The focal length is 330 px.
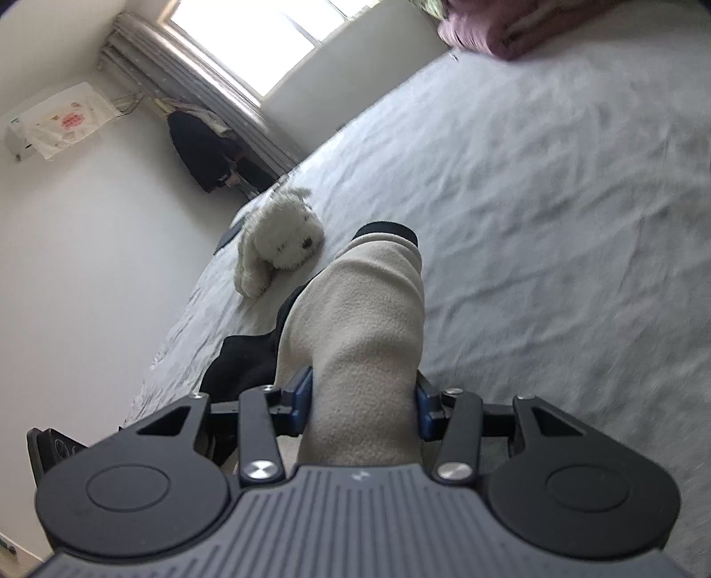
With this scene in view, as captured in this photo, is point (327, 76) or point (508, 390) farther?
point (327, 76)

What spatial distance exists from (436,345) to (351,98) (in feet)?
7.805

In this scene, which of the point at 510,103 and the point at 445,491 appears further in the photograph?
the point at 510,103

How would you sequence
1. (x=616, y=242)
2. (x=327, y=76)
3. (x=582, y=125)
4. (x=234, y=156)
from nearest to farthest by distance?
(x=616, y=242), (x=582, y=125), (x=327, y=76), (x=234, y=156)

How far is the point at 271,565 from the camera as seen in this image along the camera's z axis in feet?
0.112

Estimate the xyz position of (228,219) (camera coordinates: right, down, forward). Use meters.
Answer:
(-1.052, -0.604, 2.479)

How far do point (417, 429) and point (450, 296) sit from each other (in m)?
0.178

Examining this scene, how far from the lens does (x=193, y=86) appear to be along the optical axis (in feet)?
6.457

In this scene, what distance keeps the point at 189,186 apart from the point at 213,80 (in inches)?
34.48

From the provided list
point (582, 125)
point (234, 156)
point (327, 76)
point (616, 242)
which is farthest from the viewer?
point (234, 156)

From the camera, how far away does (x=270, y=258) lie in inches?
22.92

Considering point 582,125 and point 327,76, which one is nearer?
point 582,125

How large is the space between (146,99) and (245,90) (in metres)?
0.919

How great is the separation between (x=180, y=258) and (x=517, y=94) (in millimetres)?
2190

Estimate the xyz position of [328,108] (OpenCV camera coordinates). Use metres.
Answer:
(-0.228, -1.395, 2.191)

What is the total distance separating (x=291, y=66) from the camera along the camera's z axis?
2078mm

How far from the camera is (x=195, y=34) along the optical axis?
1.844 metres

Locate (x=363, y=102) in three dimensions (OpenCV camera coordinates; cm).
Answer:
(3.7, -139.8, 211.9)

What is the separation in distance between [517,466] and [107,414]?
1.980 metres

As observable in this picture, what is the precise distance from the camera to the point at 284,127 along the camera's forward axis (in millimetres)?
2335

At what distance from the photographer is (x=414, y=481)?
0.055 m

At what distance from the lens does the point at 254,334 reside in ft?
1.702

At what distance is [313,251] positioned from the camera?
1.859 feet
